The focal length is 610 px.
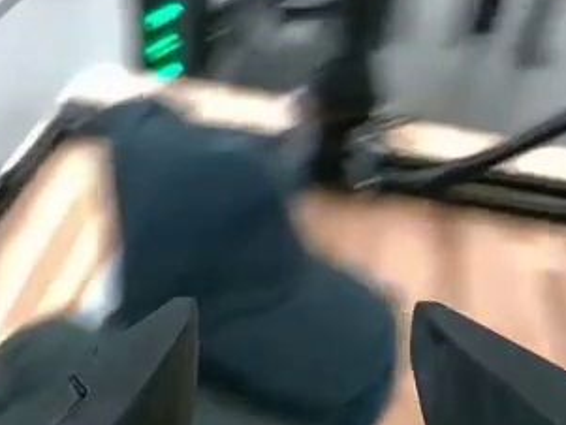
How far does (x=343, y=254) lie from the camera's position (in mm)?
719

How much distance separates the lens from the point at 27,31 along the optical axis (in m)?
2.806

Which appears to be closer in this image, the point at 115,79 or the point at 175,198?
the point at 175,198

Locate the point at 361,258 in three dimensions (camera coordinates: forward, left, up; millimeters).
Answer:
(717, -91, -54)

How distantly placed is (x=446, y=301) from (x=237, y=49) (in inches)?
85.99

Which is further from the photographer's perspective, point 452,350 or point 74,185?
point 74,185

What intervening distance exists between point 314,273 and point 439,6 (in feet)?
11.201

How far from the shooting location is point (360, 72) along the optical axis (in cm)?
70.3

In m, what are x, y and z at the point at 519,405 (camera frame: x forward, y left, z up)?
(0.071, -0.027, -0.022)

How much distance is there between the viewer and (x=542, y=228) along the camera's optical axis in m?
0.795

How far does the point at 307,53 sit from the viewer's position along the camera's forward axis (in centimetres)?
274.8

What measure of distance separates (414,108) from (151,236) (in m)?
2.431

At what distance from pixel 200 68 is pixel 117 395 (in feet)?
7.476

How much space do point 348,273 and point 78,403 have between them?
1.192 feet

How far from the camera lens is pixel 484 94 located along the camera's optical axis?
9.135 ft

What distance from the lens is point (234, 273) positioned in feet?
1.161

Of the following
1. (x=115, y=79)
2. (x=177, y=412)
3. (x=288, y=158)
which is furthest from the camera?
(x=115, y=79)

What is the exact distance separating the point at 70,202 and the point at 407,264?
411mm

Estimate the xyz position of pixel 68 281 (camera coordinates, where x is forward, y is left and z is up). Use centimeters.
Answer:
(64.0, 23.0, -7.4)

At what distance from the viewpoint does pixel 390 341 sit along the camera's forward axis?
0.399 m

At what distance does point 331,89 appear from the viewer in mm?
723

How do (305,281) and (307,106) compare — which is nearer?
(305,281)

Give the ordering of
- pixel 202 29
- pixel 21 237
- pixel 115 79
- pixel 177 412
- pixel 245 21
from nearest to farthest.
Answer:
pixel 177 412, pixel 21 237, pixel 115 79, pixel 202 29, pixel 245 21
